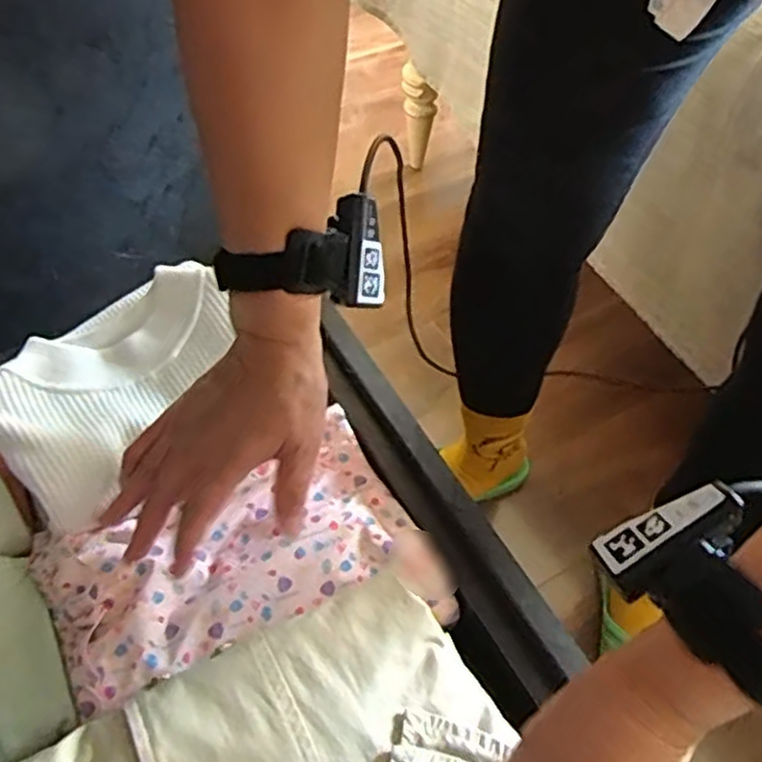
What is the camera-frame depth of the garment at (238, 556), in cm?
48.1
